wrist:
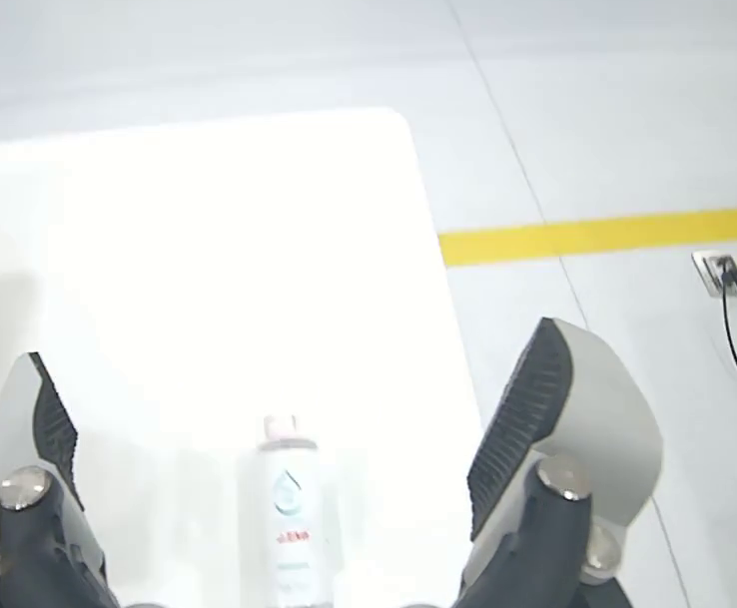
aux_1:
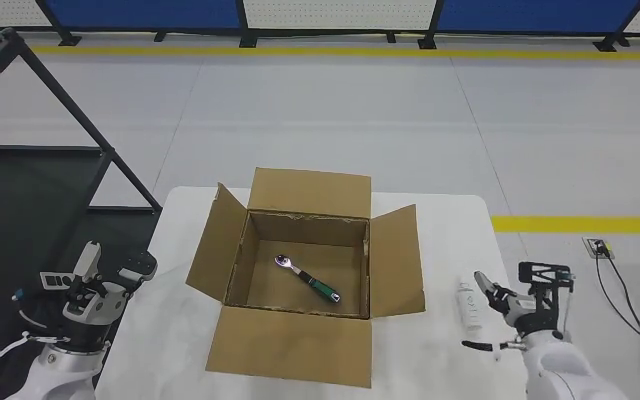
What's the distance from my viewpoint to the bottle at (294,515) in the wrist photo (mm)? Looks like 263mm.
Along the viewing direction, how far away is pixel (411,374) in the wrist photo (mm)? Its depth is about 341mm.
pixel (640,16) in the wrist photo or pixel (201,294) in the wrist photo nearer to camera Pixel (201,294) in the wrist photo is nearer.
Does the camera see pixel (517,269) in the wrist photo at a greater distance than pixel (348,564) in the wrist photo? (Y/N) Y
